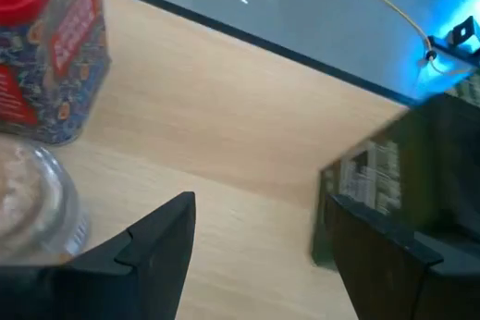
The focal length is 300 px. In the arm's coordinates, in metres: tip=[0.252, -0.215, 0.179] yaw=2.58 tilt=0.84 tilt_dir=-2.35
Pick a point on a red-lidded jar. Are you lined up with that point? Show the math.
Red-lidded jar: at (27, 55)
Going straight down, the gripper lands at: (234, 229)
Offset right in the image ≈ -0.082 m
Offset up in the image ≈ 0.036 m
Image right, in the arm's axes = (cos(yaw), sin(yaw)) = (cos(2.58), sin(2.58)) = (-0.846, 0.533)
Image up, in the arm's axes = (-sin(yaw), cos(yaw)) = (-0.533, -0.846)
Move = offset right · image right + offset up · image up = -0.082 · (-0.846, 0.533) + 0.036 · (-0.533, -0.846) = (0.050, -0.074) m
Target = tip + move = (0.252, -0.215) + (0.050, -0.074) = (0.302, -0.289) m
Length of the move = √(0.050² + (-0.074)²) = 0.089 m
Lined up (within 0.02 m)? 0.089 ≥ 0.02, so no
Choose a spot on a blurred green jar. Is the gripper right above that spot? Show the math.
Blurred green jar: at (446, 187)
Going straight down, the gripper lands at: (234, 229)
Offset right in the image ≈ 0.048 m
Offset up in the image ≈ -0.001 m
Image right, in the arm's axes = (cos(yaw), sin(yaw)) = (cos(2.58), sin(2.58)) = (-0.846, 0.533)
Image up, in the arm's axes = (-sin(yaw), cos(yaw)) = (-0.533, -0.846)
Move = offset right · image right + offset up · image up = 0.048 · (-0.846, 0.533) + (-0.001) · (-0.533, -0.846) = (-0.040, 0.026) m
Target = tip + move = (0.252, -0.215) + (-0.040, 0.026) = (0.212, -0.189) m
Length of the move = √((-0.040)² + 0.026²) = 0.048 m
Lined up (within 0.02 m)? 0.048 ≥ 0.02, so no
